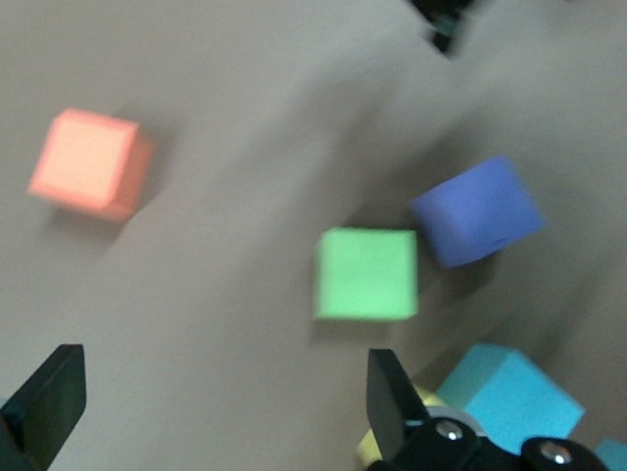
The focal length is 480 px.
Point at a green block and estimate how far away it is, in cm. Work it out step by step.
Location: (368, 265)
Opposite edges: (366, 229), (366, 320)
Size in the image = 320 − 229 = 91 px
Actual size ≈ 6.3 cm
Distance from the camera = focal length × actual size / size in the image = 480 × 6.3 / 91 = 33.2 cm
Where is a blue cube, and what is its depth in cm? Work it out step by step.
Location: (478, 213)
Opposite edges: (428, 238), (525, 188)
Size in the image = √((525 − 428)² + (238 − 188)²) = 109 px
Actual size ≈ 8.2 cm
Distance from the camera = focal length × actual size / size in the image = 480 × 8.2 / 109 = 36.1 cm
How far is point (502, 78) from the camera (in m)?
0.431
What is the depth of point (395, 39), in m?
0.441
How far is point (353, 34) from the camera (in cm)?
44.3
